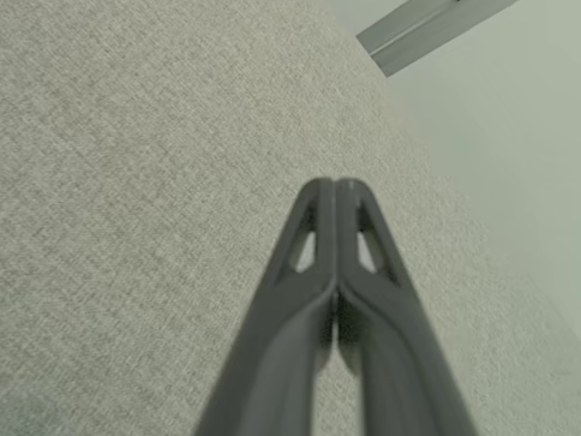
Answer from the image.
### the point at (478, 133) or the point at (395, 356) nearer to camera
the point at (395, 356)

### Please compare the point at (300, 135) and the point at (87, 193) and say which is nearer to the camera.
the point at (87, 193)

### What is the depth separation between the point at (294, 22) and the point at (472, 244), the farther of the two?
6.7 cm

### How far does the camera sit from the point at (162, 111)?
22.8 cm

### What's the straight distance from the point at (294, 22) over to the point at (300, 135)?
9.0 cm

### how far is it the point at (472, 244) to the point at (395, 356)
35.9 cm

